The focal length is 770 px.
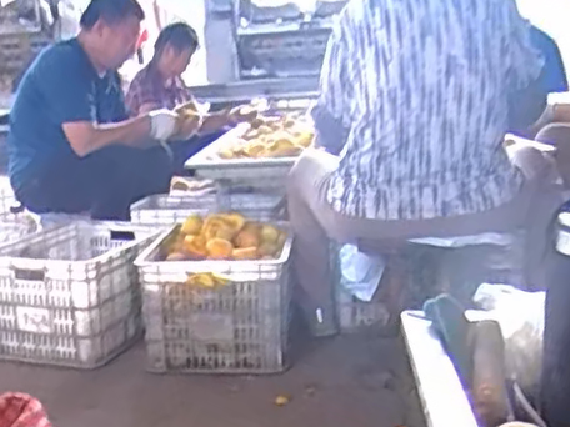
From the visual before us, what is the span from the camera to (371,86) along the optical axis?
166.4 cm

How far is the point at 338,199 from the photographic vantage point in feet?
5.813

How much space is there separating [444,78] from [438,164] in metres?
0.176

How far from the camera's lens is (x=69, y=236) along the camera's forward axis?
2.293 metres

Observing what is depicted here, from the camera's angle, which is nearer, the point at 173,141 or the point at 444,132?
the point at 444,132

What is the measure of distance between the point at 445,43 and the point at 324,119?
1.007ft

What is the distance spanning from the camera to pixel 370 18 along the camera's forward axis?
1663mm

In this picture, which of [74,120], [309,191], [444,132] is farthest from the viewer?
[74,120]

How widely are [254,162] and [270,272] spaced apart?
1.881ft

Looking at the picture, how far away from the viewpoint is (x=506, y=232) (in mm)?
1663

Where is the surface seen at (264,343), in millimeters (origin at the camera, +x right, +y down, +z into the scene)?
(-50, 307, 1783)

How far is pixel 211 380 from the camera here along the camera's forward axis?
176.8cm

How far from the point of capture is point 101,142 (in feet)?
8.515

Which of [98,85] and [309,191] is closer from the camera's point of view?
[309,191]

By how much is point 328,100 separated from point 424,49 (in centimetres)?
22.9

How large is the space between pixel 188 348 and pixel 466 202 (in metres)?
0.709

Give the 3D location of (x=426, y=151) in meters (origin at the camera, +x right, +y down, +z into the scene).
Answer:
(0.293, -0.126, 1.664)

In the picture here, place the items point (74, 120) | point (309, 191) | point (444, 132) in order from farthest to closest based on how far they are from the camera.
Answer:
point (74, 120), point (309, 191), point (444, 132)

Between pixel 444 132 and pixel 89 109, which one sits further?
pixel 89 109

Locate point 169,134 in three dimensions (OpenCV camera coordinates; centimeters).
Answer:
(-39.9, -26.9, 264.6)

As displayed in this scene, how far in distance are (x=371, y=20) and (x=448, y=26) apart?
0.533ft

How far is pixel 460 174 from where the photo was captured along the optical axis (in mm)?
1700

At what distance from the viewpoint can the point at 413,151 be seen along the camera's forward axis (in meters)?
1.669
